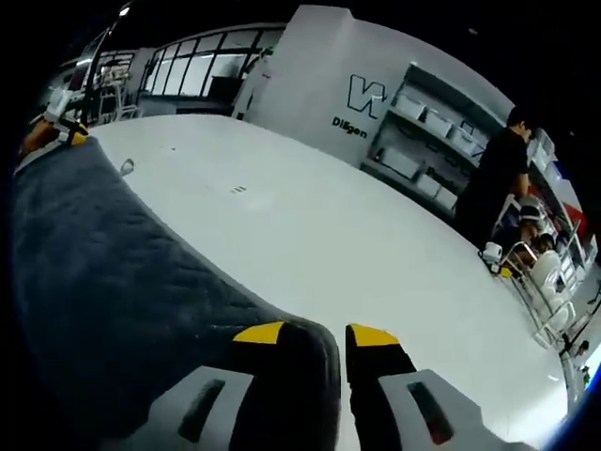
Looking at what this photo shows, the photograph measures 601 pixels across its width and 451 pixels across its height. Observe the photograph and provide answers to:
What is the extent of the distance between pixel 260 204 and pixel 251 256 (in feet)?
0.31

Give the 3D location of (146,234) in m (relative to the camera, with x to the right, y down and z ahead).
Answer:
(-0.138, 0.000, 0.124)

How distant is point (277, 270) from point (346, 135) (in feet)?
7.80

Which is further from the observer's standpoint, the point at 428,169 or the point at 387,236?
the point at 428,169

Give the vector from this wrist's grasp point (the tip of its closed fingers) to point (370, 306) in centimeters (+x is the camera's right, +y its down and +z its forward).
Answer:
(4.4, 1.2, 4.5)

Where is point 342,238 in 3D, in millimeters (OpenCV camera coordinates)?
(40, 5, 253)

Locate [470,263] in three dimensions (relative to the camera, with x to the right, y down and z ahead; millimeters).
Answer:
(437, 80, 413)

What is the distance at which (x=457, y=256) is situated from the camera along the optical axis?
1.323 feet

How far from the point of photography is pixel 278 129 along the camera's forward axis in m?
2.27

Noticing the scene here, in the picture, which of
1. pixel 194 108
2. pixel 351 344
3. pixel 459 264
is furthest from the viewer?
pixel 194 108

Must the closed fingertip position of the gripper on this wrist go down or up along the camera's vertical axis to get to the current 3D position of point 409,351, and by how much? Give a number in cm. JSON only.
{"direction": "down", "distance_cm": 5.0}

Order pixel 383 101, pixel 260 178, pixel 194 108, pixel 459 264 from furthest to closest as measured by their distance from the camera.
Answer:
pixel 383 101 → pixel 194 108 → pixel 459 264 → pixel 260 178

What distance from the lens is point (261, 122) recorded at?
2260mm

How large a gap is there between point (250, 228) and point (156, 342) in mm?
144

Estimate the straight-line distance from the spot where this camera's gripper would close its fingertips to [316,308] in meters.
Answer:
0.02

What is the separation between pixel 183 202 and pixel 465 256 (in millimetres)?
644

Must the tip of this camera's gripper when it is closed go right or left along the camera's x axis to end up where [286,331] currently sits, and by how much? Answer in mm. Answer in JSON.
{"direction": "left", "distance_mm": 24}

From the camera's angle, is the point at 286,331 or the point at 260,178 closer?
the point at 286,331

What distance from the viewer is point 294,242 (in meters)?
0.21

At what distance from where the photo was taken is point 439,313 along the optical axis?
7.82 inches

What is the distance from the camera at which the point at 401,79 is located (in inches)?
64.19

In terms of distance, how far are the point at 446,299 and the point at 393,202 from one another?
0.35 metres

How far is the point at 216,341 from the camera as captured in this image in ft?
0.30

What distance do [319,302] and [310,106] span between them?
252.2cm

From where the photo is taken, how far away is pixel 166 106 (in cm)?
140.1

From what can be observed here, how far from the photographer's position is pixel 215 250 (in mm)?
157

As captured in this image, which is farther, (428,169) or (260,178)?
(428,169)
